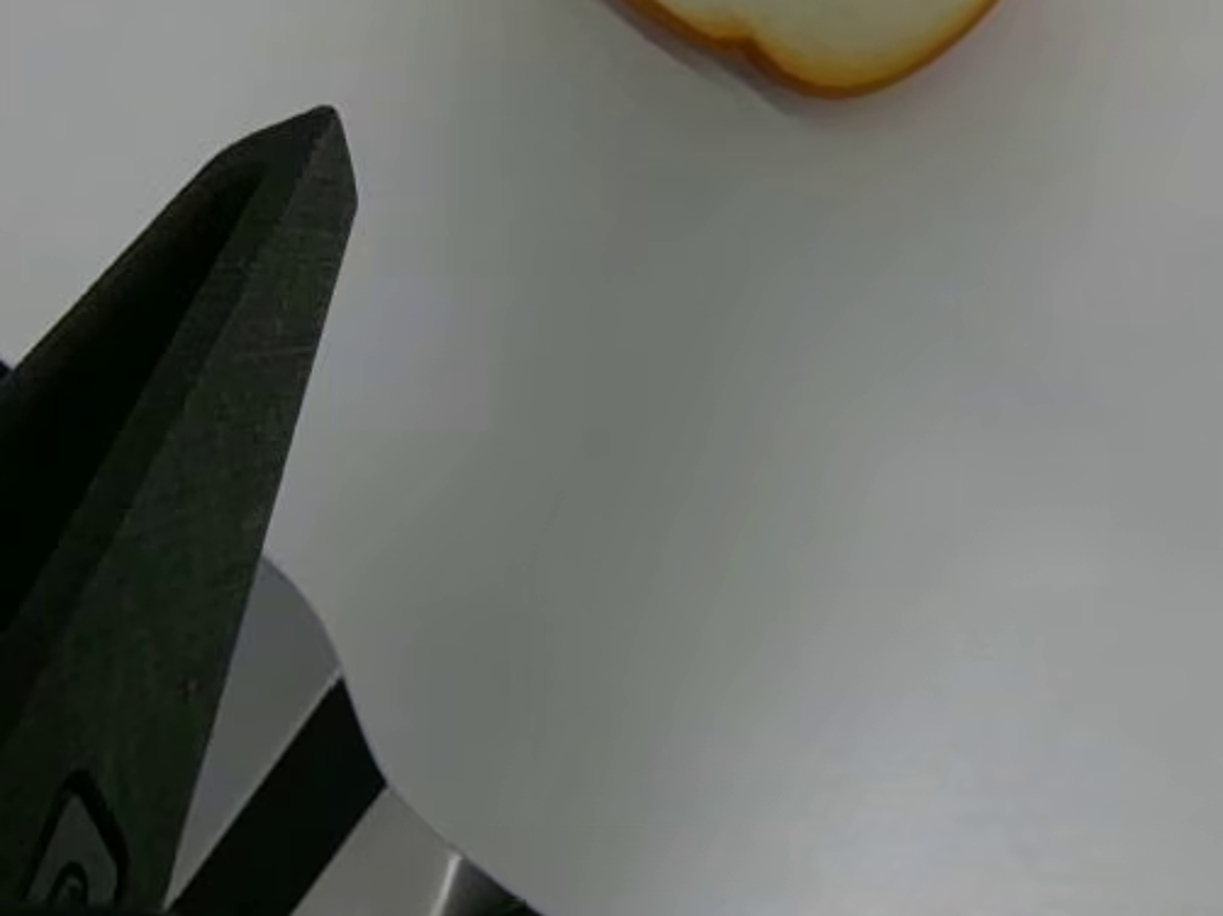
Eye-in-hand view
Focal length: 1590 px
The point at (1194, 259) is 0 millimeters above the tabletop.
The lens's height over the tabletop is 340 millimeters.
